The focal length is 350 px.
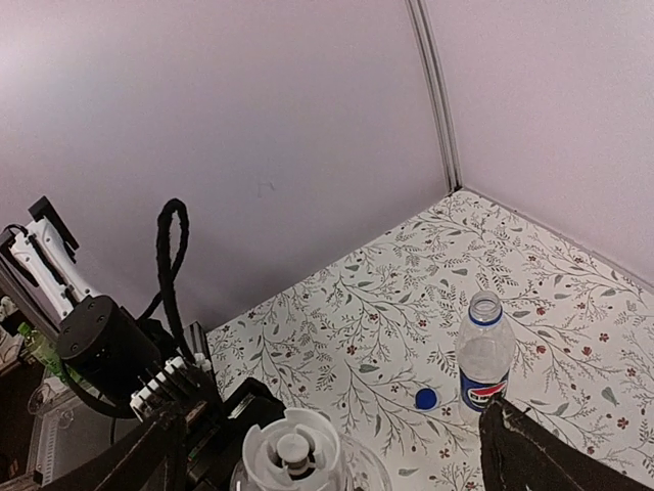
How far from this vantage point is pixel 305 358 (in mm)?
579

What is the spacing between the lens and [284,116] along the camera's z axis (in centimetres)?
64.1

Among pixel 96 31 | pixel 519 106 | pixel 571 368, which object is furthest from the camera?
pixel 519 106

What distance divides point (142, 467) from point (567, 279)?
2.101 ft

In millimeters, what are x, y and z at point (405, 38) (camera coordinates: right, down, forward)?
(169, -451, 664)

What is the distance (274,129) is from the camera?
0.64m

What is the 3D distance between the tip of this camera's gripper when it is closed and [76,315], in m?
0.21

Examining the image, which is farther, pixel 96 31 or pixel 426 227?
pixel 426 227

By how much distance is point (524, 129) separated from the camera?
57.6cm

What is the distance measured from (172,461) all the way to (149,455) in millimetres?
14

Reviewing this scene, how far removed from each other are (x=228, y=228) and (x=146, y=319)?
40.6cm

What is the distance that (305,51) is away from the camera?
59.8 centimetres

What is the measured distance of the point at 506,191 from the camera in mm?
714

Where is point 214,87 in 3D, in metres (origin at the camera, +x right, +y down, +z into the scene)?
(-0.206, -0.281, 0.562)

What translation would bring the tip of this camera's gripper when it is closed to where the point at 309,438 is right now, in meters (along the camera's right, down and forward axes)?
(-0.007, 0.010, 0.006)

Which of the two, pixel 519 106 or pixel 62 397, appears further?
pixel 62 397

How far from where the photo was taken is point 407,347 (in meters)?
0.53

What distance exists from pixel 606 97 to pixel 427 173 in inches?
19.71

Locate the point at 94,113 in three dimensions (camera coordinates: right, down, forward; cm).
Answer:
(-40.9, -22.8, 48.5)

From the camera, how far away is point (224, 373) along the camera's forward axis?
604 mm

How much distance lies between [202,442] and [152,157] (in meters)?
0.54

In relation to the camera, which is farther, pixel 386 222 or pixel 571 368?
pixel 386 222

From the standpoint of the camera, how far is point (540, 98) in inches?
19.81

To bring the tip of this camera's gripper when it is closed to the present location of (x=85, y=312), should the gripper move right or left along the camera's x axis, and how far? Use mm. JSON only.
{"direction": "left", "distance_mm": 173}

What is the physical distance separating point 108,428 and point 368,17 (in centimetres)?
100.7

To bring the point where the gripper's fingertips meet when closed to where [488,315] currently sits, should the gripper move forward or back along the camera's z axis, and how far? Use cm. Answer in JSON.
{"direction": "forward", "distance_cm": 17.3}

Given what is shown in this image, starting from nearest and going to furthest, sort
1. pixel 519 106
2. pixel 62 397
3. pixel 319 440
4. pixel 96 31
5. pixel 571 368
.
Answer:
pixel 319 440, pixel 571 368, pixel 96 31, pixel 519 106, pixel 62 397
